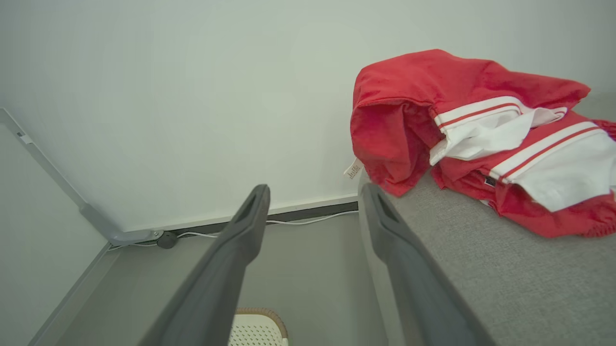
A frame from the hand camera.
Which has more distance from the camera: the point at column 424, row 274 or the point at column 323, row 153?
point at column 323, row 153
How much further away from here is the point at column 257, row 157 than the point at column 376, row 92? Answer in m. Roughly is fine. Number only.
0.39
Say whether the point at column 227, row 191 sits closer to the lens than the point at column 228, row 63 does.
no
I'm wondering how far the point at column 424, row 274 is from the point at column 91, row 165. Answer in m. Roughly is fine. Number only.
0.83
